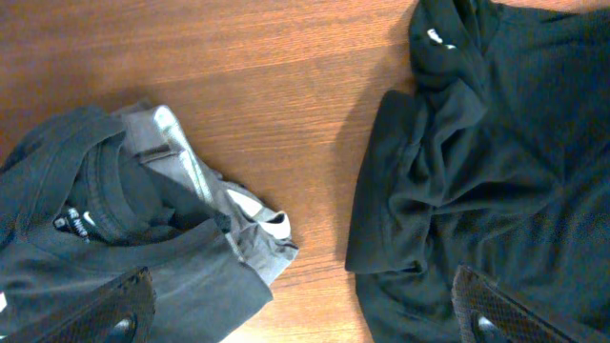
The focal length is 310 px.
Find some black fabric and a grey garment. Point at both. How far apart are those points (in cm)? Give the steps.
Black fabric: at (483, 187), depth ≈ 35.9 cm
Grey garment: at (259, 239), depth ≈ 34.3 cm
Offset across the image ≈ 26.5 cm
Depth offset = 35.9 - 34.3 = 1.6 cm
Straight-line distance = √(offset across the image² + depth offset²) = √(26.5² + 1.6²) = 26.5 cm
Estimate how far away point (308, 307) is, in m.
0.38
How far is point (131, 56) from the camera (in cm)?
39.2
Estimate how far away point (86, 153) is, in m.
0.27
